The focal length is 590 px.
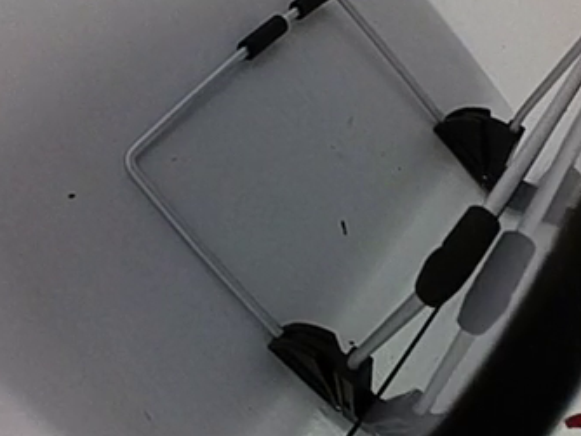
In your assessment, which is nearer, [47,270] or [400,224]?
[47,270]

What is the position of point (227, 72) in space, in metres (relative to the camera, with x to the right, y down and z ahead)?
(-0.030, -0.068, 0.269)

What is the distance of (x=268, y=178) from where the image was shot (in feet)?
0.872

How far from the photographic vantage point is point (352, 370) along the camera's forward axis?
252mm

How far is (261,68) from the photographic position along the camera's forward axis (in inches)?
10.95

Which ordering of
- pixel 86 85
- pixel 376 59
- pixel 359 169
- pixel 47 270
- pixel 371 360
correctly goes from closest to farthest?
pixel 47 270 → pixel 86 85 → pixel 371 360 → pixel 359 169 → pixel 376 59

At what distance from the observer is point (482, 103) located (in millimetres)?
347

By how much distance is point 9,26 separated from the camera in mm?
225

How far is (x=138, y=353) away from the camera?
220mm

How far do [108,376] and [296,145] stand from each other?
0.441ft

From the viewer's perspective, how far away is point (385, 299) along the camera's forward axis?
0.278m

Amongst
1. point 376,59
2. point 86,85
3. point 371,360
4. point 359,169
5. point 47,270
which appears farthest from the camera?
point 376,59

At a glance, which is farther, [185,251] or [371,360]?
[371,360]

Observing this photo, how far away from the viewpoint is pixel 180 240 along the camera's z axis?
24.0 centimetres

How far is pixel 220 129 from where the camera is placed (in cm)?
26.0

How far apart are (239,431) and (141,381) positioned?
4.5cm

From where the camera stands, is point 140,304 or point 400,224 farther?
point 400,224

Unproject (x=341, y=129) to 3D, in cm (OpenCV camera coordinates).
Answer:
(2.5, -4.4, 29.1)

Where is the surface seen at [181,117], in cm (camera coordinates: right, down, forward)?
(-4.8, -4.4, 25.3)

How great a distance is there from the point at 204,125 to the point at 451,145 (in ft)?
0.466

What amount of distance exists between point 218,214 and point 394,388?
0.112 m

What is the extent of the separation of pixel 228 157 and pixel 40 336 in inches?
4.34
